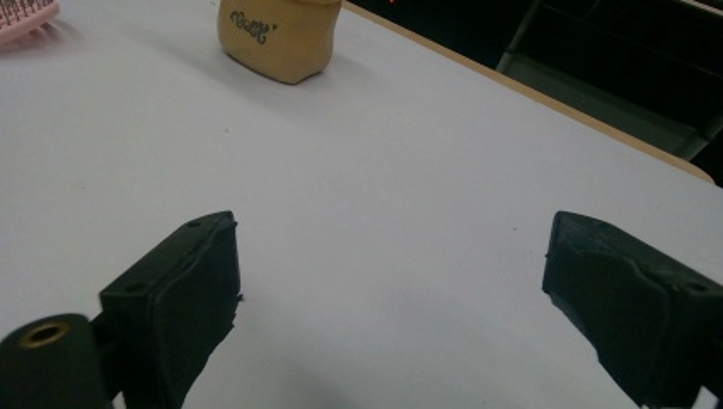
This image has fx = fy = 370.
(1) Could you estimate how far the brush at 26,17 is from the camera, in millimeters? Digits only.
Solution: 225
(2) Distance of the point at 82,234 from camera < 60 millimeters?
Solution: No
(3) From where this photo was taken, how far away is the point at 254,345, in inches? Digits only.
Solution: 5.2
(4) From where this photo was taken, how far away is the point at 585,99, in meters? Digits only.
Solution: 1.468
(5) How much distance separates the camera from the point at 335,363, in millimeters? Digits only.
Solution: 135
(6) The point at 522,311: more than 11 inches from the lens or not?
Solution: No
